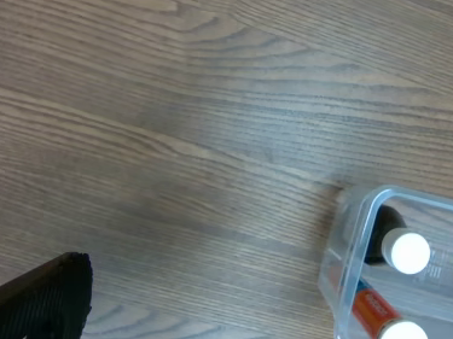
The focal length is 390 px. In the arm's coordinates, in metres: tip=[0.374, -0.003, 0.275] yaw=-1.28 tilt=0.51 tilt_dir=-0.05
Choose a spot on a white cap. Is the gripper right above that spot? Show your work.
White cap: pixel (405, 245)
Where the gripper would land: (222, 178)
Error right in the picture ≈ 0.125 m
Error up in the picture ≈ -0.039 m
Picture right, in the arm's axes = (cos(yaw), sin(yaw)) = (cos(-1.28), sin(-1.28)) = (0.287, -0.958)
Picture up, in the arm's axes = (-sin(yaw), cos(yaw)) = (0.958, 0.287)
Move = error right · picture right + error up · picture up = 0.125 · (0.287, -0.958) + (-0.039) · (0.958, 0.287) = (-0.001, -0.131) m
Target = tip + move = (0.374, -0.003) + (-0.001, -0.131) = (0.373, -0.134) m
Distance to move = √((-0.001)² + (-0.131)²) = 0.131 m
Lined up (within 0.02 m)? 0.131 ≥ 0.02, so no
